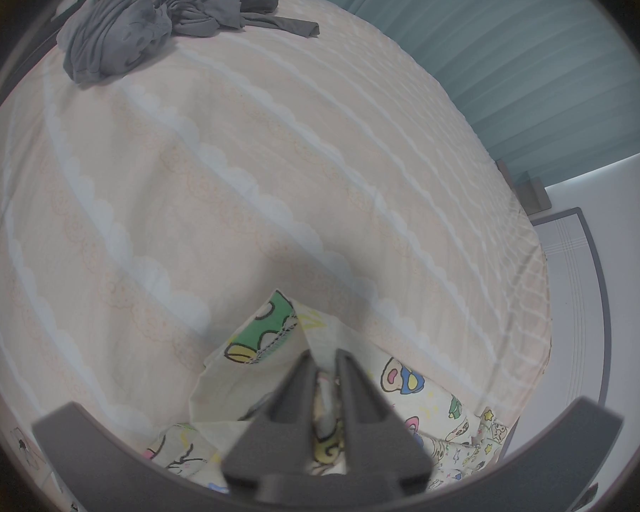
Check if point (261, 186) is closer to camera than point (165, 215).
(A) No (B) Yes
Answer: A
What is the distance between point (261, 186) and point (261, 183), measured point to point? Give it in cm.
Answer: 0.2 cm
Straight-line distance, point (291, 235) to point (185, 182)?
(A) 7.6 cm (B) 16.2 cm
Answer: A
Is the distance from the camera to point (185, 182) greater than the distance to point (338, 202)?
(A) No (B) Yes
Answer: A
